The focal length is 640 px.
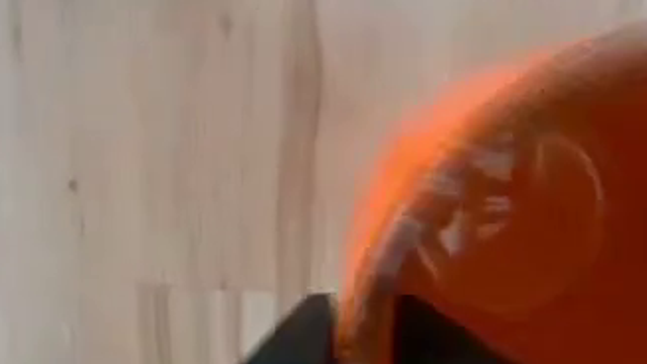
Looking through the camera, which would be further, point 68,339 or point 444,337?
point 68,339

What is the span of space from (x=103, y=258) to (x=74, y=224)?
13 millimetres

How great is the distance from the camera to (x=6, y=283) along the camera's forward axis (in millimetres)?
182

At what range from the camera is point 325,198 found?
6.99 inches

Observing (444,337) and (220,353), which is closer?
(444,337)

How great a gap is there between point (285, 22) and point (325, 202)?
49 mm

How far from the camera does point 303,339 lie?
0.277 ft

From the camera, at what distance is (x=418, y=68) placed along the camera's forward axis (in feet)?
0.562

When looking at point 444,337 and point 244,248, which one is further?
point 244,248

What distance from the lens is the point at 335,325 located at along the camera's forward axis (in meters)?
0.091

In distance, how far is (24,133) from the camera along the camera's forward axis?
6.87 inches

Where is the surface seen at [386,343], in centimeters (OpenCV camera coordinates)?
(0.9, 2.2, 8.7)

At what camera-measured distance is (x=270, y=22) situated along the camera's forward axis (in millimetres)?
169

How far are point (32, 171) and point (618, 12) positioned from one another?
162 millimetres

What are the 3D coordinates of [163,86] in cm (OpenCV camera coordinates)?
(-4.3, -2.6, 17.2)

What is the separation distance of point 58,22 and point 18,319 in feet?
0.281

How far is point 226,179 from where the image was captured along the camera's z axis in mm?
176

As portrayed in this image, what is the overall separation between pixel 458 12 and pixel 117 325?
0.422 ft

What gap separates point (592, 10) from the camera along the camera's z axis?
169mm

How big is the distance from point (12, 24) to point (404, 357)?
5.54 inches

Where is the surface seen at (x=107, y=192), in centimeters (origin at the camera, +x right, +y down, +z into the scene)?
(-6.0, 0.3, 17.7)
